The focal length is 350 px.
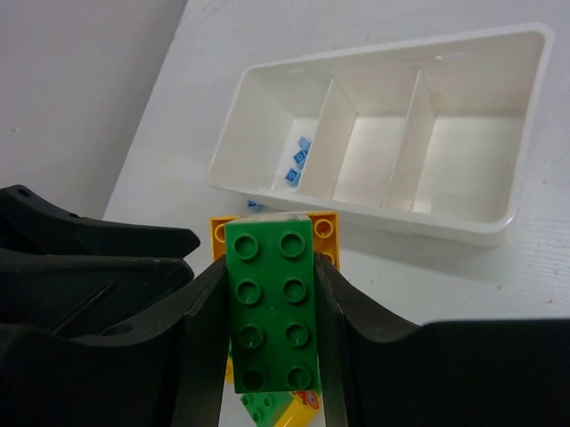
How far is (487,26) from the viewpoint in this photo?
0.34m

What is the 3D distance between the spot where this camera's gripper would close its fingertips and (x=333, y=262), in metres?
0.03

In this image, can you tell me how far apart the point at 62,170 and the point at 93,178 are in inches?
2.28

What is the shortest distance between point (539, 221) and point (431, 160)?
0.329 feet

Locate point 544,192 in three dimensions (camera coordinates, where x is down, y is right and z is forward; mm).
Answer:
(-18, 201, 270)

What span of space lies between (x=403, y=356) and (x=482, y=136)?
319 mm

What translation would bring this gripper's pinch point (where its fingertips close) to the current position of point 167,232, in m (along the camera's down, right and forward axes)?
(-0.009, -0.071, 0.076)

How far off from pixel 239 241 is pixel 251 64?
0.48 metres

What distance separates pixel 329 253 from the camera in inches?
6.06

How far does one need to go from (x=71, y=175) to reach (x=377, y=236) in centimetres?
62.4

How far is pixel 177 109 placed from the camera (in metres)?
0.62

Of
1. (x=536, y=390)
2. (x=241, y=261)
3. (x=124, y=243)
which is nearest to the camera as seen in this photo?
(x=536, y=390)

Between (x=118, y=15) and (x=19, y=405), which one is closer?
(x=19, y=405)

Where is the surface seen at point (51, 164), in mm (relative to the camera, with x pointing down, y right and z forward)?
(-98, -442, 654)

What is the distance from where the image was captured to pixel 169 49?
0.72 meters

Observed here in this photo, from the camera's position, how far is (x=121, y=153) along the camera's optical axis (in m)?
0.75

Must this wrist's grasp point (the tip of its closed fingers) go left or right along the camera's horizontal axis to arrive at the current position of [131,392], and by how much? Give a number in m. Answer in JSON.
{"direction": "left", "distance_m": 0.020}

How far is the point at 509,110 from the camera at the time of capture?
292 mm

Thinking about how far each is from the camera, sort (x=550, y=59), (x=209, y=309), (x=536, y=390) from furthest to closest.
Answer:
(x=550, y=59) > (x=209, y=309) > (x=536, y=390)

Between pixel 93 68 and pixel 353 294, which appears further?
pixel 93 68

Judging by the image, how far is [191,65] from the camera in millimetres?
640

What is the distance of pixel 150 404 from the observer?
0.06 meters

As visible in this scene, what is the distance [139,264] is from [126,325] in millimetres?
94

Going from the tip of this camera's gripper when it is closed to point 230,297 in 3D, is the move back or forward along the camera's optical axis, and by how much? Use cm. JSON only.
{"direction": "back", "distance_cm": 2.3}

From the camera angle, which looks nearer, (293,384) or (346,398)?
(346,398)

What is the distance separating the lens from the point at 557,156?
27.2cm

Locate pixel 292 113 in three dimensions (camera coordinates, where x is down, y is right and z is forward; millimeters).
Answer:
(-127, 7, 434)
